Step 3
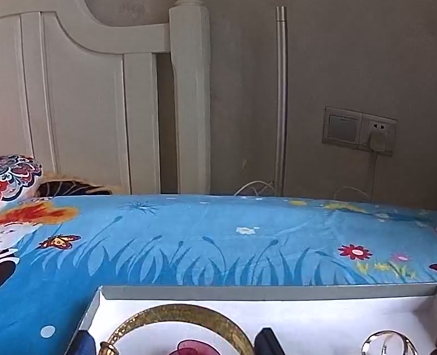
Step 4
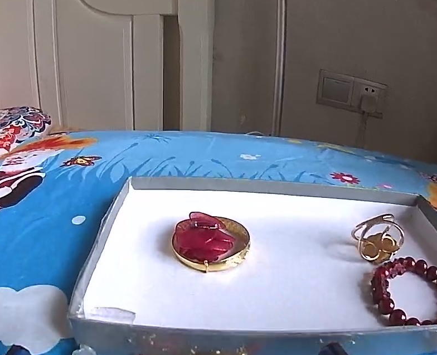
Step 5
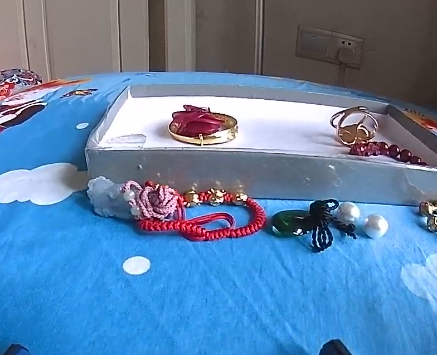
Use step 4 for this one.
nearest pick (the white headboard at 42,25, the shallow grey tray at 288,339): The shallow grey tray
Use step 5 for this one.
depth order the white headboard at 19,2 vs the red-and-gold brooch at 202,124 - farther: The white headboard
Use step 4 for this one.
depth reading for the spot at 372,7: 721mm
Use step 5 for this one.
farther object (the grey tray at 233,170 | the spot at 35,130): The spot at 35,130
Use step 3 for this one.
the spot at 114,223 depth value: 388mm
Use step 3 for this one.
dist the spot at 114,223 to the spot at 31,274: 119mm
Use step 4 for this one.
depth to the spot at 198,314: 194mm
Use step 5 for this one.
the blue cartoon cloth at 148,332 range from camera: 118mm
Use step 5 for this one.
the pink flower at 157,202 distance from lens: 169mm
